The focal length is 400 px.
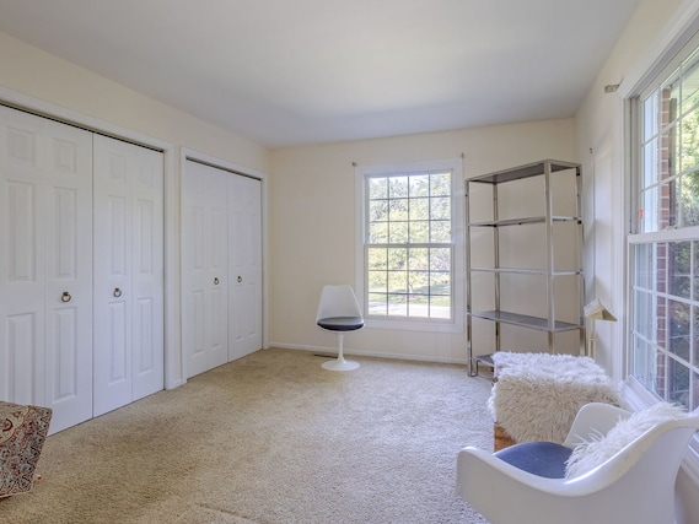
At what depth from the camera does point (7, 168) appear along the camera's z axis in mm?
2365

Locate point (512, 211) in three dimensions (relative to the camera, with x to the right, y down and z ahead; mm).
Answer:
(1631, -502, 3931)

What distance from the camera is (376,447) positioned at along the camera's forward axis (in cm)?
241

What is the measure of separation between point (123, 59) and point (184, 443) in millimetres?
2521

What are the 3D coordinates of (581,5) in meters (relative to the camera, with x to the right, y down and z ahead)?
(1.21, -1.34, 2.05)

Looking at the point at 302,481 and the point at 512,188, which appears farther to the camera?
the point at 512,188

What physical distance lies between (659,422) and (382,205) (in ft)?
12.0

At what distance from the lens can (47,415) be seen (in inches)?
81.4

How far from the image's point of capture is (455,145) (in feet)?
13.5

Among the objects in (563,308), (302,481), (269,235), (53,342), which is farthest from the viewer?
(269,235)

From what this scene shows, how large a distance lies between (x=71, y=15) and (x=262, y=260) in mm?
3009

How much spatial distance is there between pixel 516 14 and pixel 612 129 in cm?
93

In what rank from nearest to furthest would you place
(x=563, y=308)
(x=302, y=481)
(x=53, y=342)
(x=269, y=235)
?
(x=302, y=481)
(x=53, y=342)
(x=563, y=308)
(x=269, y=235)

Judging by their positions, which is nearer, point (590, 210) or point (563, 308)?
point (590, 210)

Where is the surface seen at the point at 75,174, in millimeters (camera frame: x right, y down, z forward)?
(-1884, -600, 2746)

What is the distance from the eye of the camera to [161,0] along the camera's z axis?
2015 mm

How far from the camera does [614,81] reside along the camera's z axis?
242 cm

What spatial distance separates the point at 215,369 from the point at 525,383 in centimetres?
310

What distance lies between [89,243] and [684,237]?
3.42m

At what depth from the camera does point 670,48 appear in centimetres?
165

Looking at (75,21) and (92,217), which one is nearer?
(75,21)

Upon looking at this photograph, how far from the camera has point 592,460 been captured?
1193mm

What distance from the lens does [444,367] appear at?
13.2 ft
